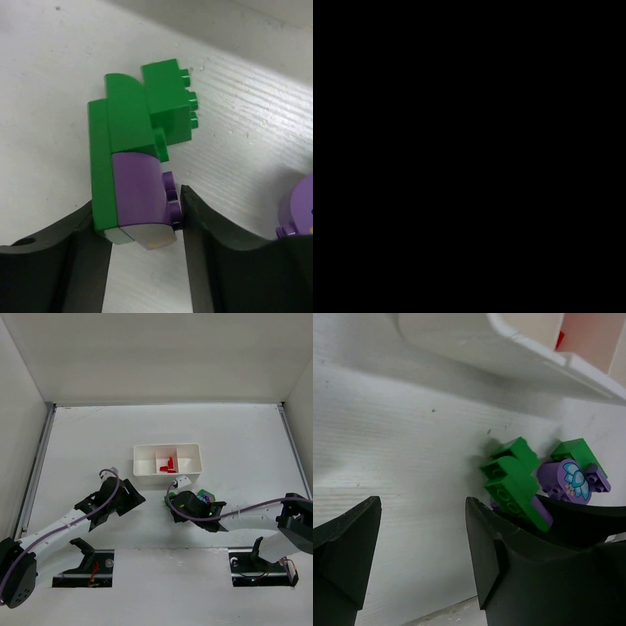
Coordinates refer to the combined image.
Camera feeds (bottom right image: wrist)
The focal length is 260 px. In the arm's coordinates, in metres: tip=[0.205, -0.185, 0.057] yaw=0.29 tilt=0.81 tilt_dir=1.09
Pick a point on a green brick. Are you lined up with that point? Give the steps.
Green brick: pixel (575, 451)
Going straight down, the gripper lands at: (385, 474)
Gap right in the picture ≈ 0.231 m
Gap up in the picture ≈ -0.015 m (as if seen from straight overhead; perspective puts the point's pixel above the landing spot)
Picture right, in the arm's axes = (cos(yaw), sin(yaw)) = (cos(0.29), sin(0.29)) = (0.958, 0.286)
Picture up, in the arm's axes = (-sin(yaw), cos(yaw)) = (-0.286, 0.958)
Move = gap right · picture right + gap up · picture up = 0.231 · (0.958, 0.286) + (-0.015) · (-0.286, 0.958) = (0.226, 0.052) m
Target = tip + move = (0.205, -0.185) + (0.226, 0.052) = (0.431, -0.133) m
Distance to move = √(0.226² + 0.052²) = 0.232 m
Lined up (within 0.02 m)? 0.232 ≥ 0.02, so no
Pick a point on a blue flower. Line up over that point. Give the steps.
Blue flower: pixel (570, 479)
Going straight down, the gripper lands at: (385, 474)
Gap right in the picture ≈ 0.214 m
Gap up in the picture ≈ -0.044 m
Picture right, in the arm's axes = (cos(yaw), sin(yaw)) = (cos(0.29), sin(0.29)) = (0.958, 0.286)
Picture up, in the arm's axes = (-sin(yaw), cos(yaw)) = (-0.286, 0.958)
Move = gap right · picture right + gap up · picture up = 0.214 · (0.958, 0.286) + (-0.044) · (-0.286, 0.958) = (0.218, 0.019) m
Target = tip + move = (0.205, -0.185) + (0.218, 0.019) = (0.423, -0.166) m
Distance to move = √(0.218² + 0.019²) = 0.219 m
Lined up to begin with (within 0.02 m)? 0.219 ≥ 0.02, so no
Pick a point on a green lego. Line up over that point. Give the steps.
Green lego: pixel (515, 478)
Going straight down, the gripper lands at: (385, 474)
Gap right in the picture ≈ 0.108 m
Gap up in the picture ≈ -0.017 m
Picture right, in the arm's axes = (cos(yaw), sin(yaw)) = (cos(0.29), sin(0.29)) = (0.958, 0.286)
Picture up, in the arm's axes = (-sin(yaw), cos(yaw)) = (-0.286, 0.958)
Move = gap right · picture right + gap up · picture up = 0.108 · (0.958, 0.286) + (-0.017) · (-0.286, 0.958) = (0.108, 0.015) m
Target = tip + move = (0.205, -0.185) + (0.108, 0.015) = (0.313, -0.170) m
Distance to move = √(0.108² + 0.015²) = 0.109 m
Lined up to begin with (within 0.02 m)? 0.109 ≥ 0.02, so no
